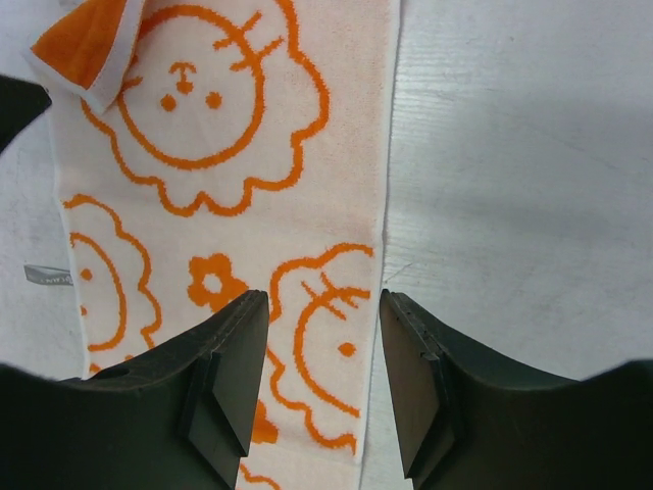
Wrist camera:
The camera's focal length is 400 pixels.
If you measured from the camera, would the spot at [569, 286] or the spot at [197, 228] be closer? The spot at [569, 286]
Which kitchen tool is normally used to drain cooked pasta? A colander
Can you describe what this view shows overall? A pale cloth with orange cartoon faces and flower shapes lies on a light grey surface, with one corner folded over. The dark jaws of a gripper reach in from the bottom of the view.
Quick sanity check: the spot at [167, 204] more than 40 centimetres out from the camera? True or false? False
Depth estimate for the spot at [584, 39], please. 18.2 centimetres
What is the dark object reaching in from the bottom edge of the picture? The robot's gripper
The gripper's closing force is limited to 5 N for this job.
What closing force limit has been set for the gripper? The closing force limit is 5 N.
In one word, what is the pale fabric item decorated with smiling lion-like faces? Towel
